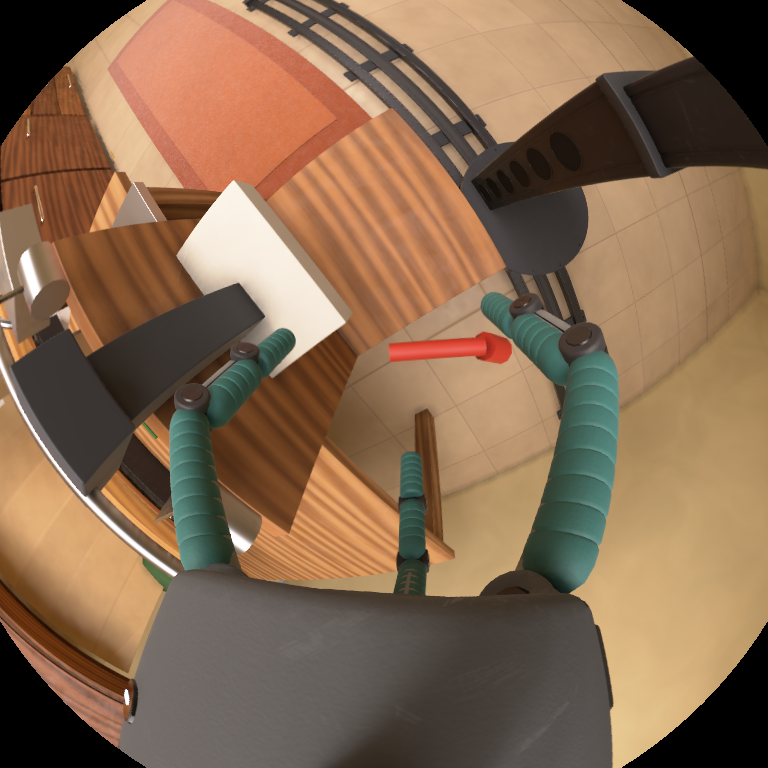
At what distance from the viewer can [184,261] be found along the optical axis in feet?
0.926

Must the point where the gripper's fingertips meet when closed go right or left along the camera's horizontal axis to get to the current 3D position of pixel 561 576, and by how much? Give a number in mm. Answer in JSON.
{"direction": "right", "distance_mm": 23}

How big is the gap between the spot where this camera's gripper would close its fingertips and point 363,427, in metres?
1.240

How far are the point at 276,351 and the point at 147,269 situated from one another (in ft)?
0.940

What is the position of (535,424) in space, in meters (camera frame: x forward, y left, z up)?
(1.282, -0.805, -0.215)

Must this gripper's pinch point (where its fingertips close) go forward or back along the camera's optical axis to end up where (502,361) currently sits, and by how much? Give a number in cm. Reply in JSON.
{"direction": "forward", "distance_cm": 6.3}

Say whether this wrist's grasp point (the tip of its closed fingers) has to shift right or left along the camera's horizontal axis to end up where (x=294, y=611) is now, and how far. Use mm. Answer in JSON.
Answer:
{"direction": "left", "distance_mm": 16}

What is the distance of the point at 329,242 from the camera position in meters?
0.529

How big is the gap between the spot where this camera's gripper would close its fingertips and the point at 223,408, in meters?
0.103

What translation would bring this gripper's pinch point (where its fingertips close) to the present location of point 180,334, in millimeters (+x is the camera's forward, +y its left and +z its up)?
(25, 187, 38)

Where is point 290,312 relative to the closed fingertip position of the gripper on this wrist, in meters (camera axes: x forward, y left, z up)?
(0.147, 0.122, 0.082)

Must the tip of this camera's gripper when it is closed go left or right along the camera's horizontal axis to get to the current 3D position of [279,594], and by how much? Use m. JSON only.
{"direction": "left", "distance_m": 0.018}

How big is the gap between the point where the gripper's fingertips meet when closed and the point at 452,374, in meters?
1.061

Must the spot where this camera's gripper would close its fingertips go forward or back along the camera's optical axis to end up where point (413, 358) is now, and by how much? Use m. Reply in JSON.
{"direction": "forward", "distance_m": 0.055}

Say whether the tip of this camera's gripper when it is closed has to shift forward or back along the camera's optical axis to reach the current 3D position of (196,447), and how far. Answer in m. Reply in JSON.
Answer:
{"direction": "back", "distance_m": 0.098}

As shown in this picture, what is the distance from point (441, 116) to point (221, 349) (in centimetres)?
107.2

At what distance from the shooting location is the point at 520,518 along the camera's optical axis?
1163 millimetres

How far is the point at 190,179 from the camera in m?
0.770

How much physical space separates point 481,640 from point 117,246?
0.425 metres

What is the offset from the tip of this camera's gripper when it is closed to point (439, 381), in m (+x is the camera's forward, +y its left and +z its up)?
(1.041, -0.243, 0.006)
